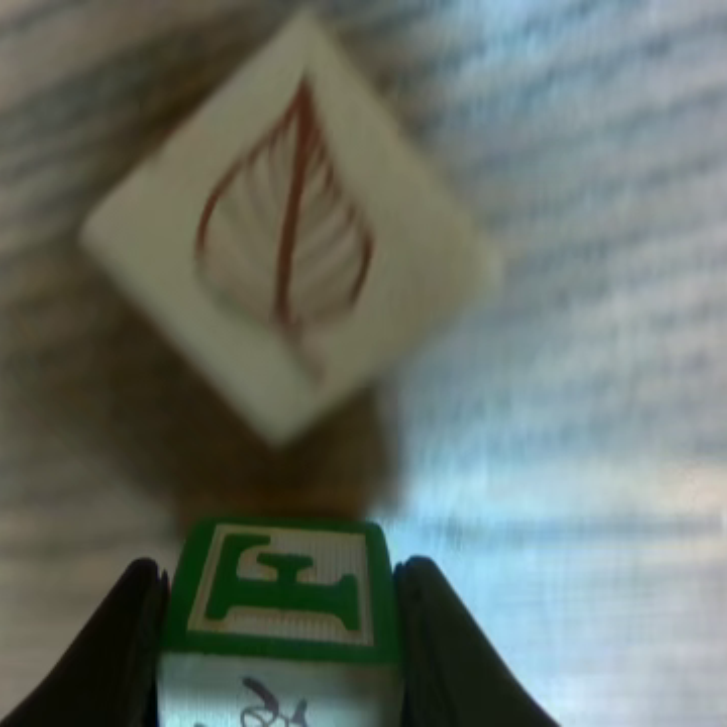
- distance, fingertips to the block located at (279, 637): 0.019 m
